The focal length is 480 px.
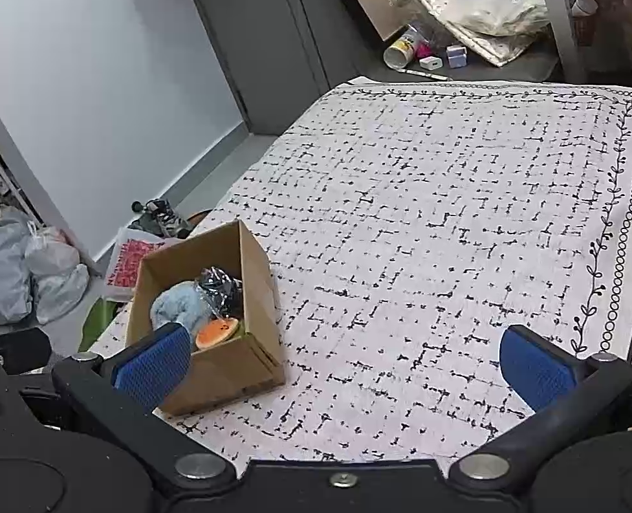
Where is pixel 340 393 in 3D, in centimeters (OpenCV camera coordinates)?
(2.3, 13.8, 47.2)

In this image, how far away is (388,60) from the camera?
1.084 metres

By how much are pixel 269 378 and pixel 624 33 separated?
1035 millimetres

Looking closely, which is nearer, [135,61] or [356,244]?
[356,244]

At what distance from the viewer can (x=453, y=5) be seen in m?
0.948

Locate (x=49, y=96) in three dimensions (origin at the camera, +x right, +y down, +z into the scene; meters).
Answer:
(-0.876, -0.494, 1.334)

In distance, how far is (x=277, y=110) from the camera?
1.921 metres

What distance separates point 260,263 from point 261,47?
139.3 centimetres

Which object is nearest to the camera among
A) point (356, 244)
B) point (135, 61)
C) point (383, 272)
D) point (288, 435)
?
point (288, 435)

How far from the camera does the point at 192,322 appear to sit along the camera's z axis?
0.548 meters

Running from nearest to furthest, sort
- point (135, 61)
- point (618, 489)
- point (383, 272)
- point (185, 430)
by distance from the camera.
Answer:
1. point (618, 489)
2. point (185, 430)
3. point (383, 272)
4. point (135, 61)

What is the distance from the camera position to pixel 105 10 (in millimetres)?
1404

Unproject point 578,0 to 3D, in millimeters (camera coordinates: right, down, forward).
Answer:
(540, -519, 783)

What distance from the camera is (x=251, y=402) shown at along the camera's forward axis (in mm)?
509

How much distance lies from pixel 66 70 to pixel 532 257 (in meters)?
1.504

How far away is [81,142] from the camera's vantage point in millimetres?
1473

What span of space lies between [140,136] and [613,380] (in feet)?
5.867

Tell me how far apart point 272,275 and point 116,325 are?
0.814 feet

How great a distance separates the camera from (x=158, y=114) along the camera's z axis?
5.572 ft

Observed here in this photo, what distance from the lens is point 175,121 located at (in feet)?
5.803

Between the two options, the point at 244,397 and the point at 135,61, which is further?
the point at 135,61

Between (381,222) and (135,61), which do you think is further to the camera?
(135,61)

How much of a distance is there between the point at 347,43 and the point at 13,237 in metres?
1.372
